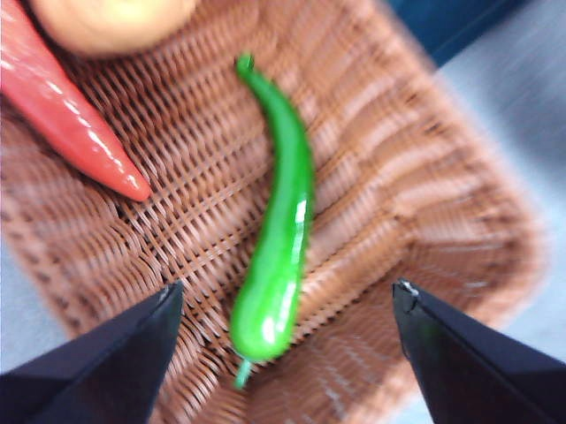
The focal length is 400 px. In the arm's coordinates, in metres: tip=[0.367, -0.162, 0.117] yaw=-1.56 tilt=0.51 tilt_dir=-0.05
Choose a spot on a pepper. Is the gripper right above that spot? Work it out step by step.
Pepper: at (276, 230)
Where the gripper would land: (285, 286)
Offset right in the picture ≈ -0.005 m
Offset up in the picture ≈ 0.028 m
Picture right, in the arm's axes = (cos(yaw), sin(yaw)) = (cos(-1.56), sin(-1.56)) = (0.011, -1.000)
Picture up, in the arm's axes = (-sin(yaw), cos(yaw)) = (1.000, 0.011)
Move = offset right · picture right + offset up · picture up = -0.005 · (0.011, -1.000) + 0.028 · (1.000, 0.011) = (0.028, 0.005) m
Goal = tip + move = (0.367, -0.162) + (0.028, 0.005) = (0.395, -0.157) m
Length of the move = √(0.028² + 0.005²) = 0.028 m
Lined up (within 0.02 m)? 0.028 ≥ 0.02, so no
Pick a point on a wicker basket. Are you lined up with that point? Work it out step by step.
Wicker basket: at (416, 185)
Where the gripper would land: (285, 286)
Offset right in the picture ≈ 0.072 m
Offset up in the picture ≈ 0.053 m
Picture right, in the arm's axes = (cos(yaw), sin(yaw)) = (cos(-1.56), sin(-1.56)) = (0.011, -1.000)
Picture up, in the arm's axes = (-sin(yaw), cos(yaw)) = (1.000, 0.011)
Move = offset right · picture right + offset up · picture up = 0.072 · (0.011, -1.000) + 0.053 · (1.000, 0.011) = (0.054, -0.071) m
Goal = tip + move = (0.367, -0.162) + (0.054, -0.071) = (0.421, -0.233) m
Length of the move = √(0.054² + (-0.071)²) = 0.089 m
Lined up (within 0.02 m)? 0.089 ≥ 0.02, so no
